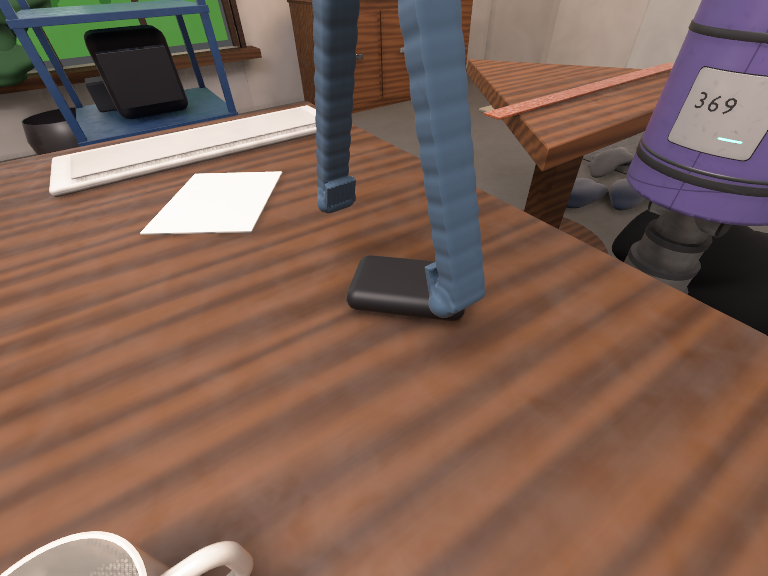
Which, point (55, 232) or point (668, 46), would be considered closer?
point (55, 232)

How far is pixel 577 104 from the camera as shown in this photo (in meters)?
1.083

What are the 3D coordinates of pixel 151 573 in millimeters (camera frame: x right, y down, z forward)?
(-114, 140, 178)

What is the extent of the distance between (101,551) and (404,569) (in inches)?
7.17

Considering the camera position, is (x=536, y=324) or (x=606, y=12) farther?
(x=606, y=12)

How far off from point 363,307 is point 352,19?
0.270m

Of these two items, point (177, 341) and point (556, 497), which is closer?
point (556, 497)

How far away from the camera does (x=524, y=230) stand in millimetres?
552

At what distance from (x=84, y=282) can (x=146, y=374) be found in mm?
221

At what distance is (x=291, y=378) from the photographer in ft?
1.198

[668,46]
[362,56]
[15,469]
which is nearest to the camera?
[15,469]

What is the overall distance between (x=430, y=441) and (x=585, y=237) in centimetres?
176.8

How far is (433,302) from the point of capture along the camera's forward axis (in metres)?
0.298

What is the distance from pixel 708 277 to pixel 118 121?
2.497 m

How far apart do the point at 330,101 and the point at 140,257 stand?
0.386 meters

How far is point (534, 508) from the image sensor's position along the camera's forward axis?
0.892 feet

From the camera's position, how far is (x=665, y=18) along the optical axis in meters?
2.614

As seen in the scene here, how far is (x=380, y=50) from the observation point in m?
3.356

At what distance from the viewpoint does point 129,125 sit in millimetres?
1606

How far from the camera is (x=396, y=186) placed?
67.5cm

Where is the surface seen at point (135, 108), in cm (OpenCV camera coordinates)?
(-111.8, -80.8, 162.6)

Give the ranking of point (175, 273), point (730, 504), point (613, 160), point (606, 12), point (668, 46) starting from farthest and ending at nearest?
1. point (606, 12)
2. point (668, 46)
3. point (613, 160)
4. point (175, 273)
5. point (730, 504)

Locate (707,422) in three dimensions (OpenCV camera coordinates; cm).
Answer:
(28.4, 11.8, 31.7)
